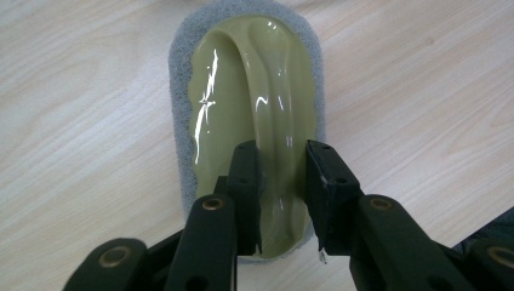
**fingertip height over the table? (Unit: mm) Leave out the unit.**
65

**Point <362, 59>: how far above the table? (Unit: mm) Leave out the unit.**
0

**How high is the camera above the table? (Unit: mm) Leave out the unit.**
174

